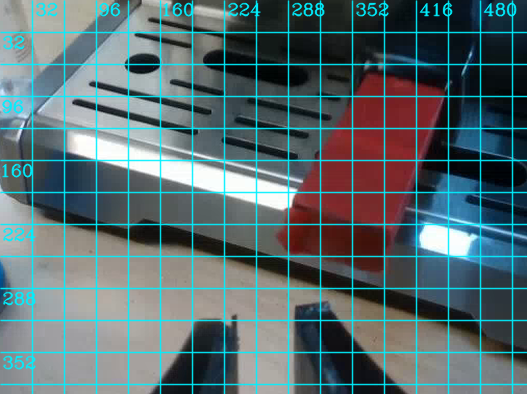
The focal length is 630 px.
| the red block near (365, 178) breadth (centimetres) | 2.1 |
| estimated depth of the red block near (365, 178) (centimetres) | 13.1 |
